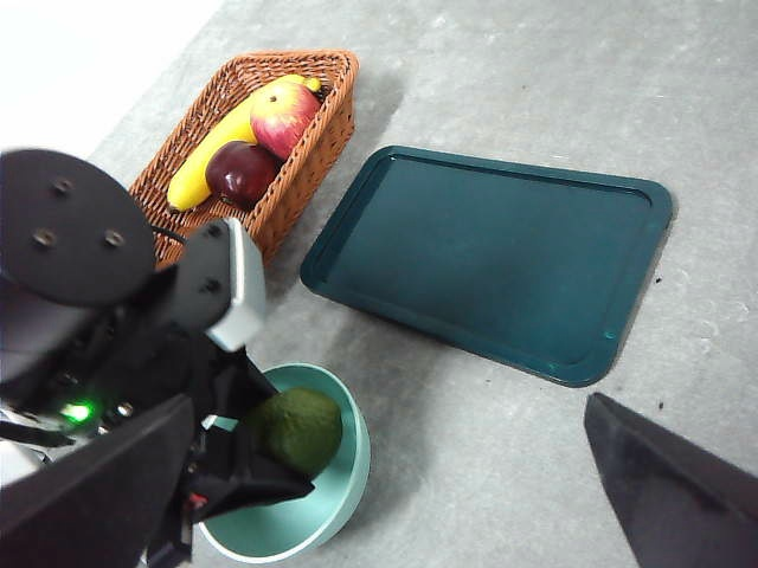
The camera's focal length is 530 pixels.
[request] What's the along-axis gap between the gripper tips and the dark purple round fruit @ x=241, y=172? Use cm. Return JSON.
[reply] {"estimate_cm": 39.2}
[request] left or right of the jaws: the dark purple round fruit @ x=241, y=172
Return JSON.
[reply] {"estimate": "left"}
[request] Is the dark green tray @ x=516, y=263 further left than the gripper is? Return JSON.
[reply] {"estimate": false}
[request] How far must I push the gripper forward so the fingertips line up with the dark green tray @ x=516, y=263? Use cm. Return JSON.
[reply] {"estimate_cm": 26.8}
